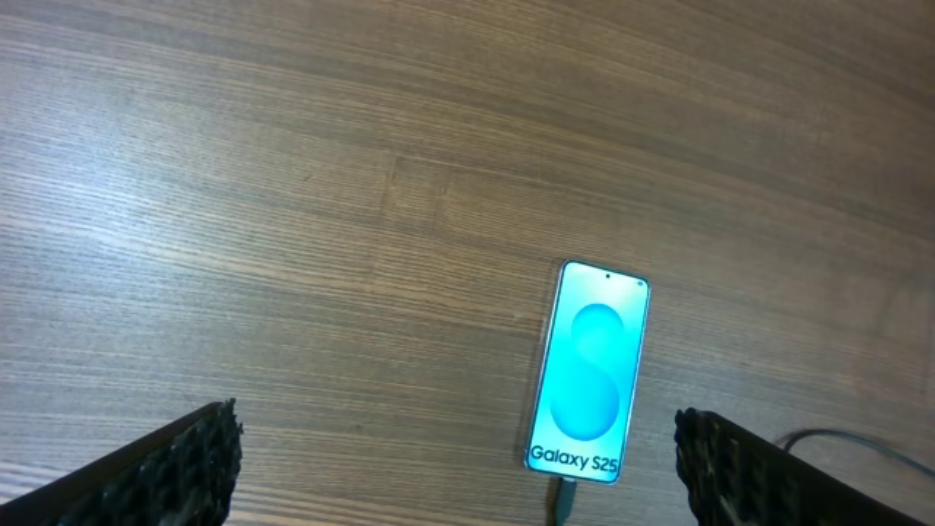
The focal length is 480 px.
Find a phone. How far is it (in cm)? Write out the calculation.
Pixel: (576, 446)
Edge pixels: (571, 476), (607, 269)
Span in pixels = √((607 - 571)² + (476 - 269)²) = 210 px
True span ≈ 14.5 cm
Distance = focal length · true span / span in pixels = 480 · 14.5 / 210 = 33.1 cm
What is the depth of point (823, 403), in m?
0.380
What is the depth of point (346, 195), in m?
0.314
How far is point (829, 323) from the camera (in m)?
0.390
